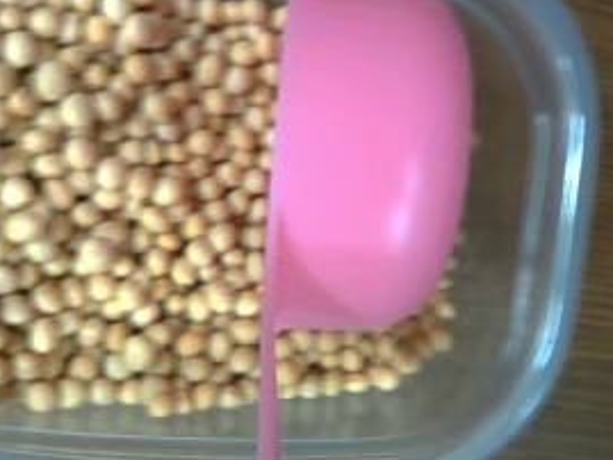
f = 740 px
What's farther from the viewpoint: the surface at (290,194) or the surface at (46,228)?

The surface at (46,228).

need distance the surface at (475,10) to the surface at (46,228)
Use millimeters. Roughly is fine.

99 mm.

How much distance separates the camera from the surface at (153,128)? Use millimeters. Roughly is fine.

162 mm.

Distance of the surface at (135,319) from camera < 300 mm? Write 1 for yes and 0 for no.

1

